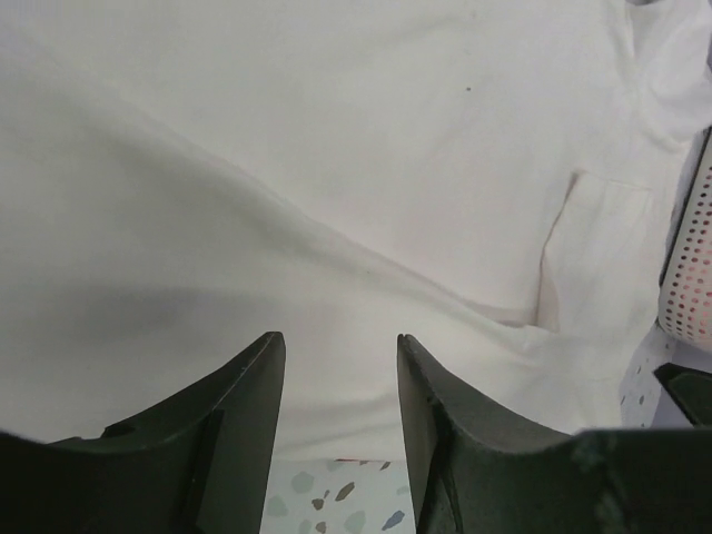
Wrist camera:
Q: Compute the depth of the surface at (66, 233) in camera coordinates. Report lengths in cm.
A: 14.0 cm
Q: If you stretched a string from the surface at (66, 233) straight to the surface at (381, 120), how long would it be (cm)?
A: 14.1 cm
Q: Estimate the camera's range to the surface at (670, 237). Report lengths in cm.
A: 51.9 cm
Q: Work out how much farther the surface at (573, 251) lies from the camera than the surface at (408, 406) does. Report lengths in cm.
A: 25.7 cm
Q: From this vantage point, how far off is the surface at (378, 297) (cm)?
A: 23.4 cm
Q: What's the distance to the surface at (381, 120) from the camera position (cm)?
A: 21.1 cm
